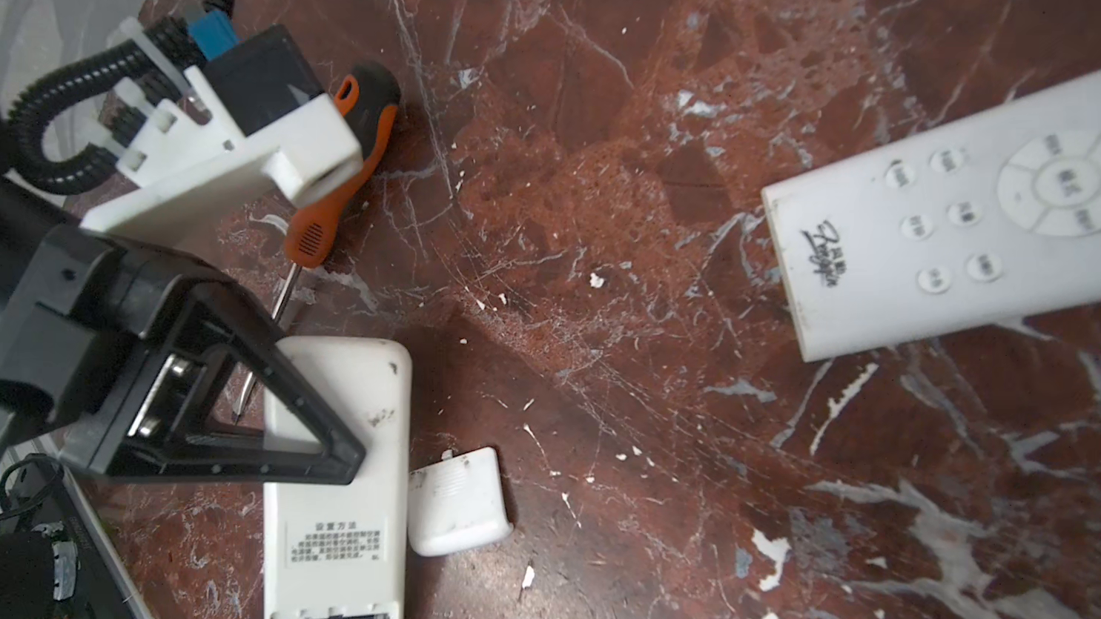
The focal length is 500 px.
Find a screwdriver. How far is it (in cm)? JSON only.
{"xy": [366, 99], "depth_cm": 24.2}
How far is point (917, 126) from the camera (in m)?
0.159
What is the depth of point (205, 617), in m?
0.286
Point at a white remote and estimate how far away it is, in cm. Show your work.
Location: (1059, 202)
Opposite edges: (994, 108), (1045, 310)
Apparent size = sqrt((1045 - 994)**2 + (310 - 108)**2) = 208 px
Actual size ~ 5.3 cm
Distance = focal length * actual size / apparent size = 500 * 5.3 / 208 = 12.7 cm
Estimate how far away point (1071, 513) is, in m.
0.131
